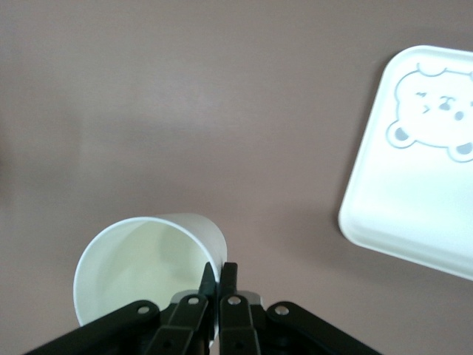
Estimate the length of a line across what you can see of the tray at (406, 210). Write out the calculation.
Actual size ≈ 22.7 cm
Edge pixels: (405, 49), (405, 259)
Apparent size = 259 - 49 = 210 px
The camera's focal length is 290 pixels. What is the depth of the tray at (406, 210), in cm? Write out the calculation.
Distance = focal length * actual size / apparent size = 290 * 22.7 / 210 = 31.3 cm
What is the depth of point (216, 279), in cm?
14.1
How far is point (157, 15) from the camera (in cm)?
36.8
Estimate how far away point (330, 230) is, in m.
0.346
